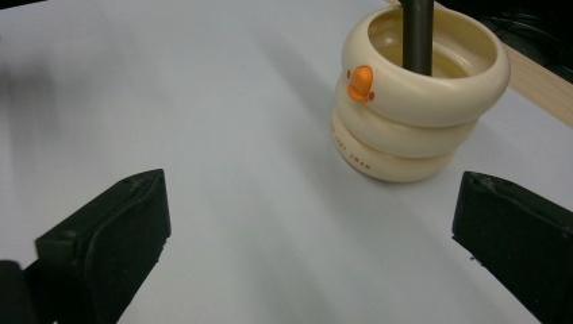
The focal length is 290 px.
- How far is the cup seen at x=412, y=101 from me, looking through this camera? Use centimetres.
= 16.3
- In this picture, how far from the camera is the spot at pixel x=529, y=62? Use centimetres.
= 35.2
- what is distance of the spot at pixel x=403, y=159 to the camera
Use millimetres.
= 208
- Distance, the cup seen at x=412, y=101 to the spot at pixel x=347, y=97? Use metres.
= 0.049
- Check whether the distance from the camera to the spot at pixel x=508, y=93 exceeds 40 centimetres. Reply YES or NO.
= NO
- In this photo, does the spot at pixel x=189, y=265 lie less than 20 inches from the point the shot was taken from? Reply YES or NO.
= YES
